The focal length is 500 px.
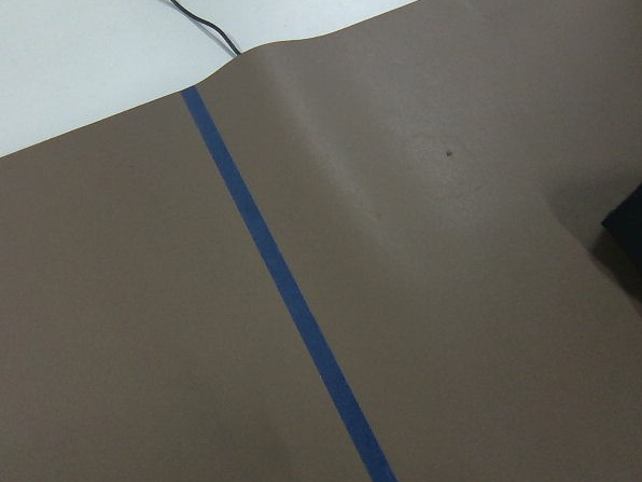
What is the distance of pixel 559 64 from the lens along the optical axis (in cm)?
32.3

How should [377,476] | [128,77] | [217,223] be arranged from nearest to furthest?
[377,476], [217,223], [128,77]

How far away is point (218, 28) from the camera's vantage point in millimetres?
480

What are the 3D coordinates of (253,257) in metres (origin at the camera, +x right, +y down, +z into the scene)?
(-0.036, 0.009, 0.270)

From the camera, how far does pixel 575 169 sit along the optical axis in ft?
0.948

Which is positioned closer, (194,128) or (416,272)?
(416,272)

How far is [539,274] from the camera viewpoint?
263mm

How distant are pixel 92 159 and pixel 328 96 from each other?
0.483 ft

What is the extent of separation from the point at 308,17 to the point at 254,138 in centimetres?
24.4

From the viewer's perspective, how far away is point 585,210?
27.8 centimetres

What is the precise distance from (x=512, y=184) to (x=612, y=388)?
11.7cm

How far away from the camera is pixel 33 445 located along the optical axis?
23.3cm

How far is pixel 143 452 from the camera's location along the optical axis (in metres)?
0.231

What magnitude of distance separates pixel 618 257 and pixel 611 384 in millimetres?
69

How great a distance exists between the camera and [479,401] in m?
0.237

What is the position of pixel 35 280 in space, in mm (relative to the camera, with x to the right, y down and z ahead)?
(-152, 21, 266)

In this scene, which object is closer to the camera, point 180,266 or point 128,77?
point 180,266

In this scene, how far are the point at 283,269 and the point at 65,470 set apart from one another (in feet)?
0.453

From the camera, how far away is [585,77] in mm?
318

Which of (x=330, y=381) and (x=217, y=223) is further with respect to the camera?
(x=217, y=223)

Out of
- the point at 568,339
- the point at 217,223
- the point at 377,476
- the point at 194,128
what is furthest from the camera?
the point at 194,128

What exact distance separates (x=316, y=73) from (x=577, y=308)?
0.206m

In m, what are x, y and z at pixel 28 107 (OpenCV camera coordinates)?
(-0.258, -0.118, 0.440)
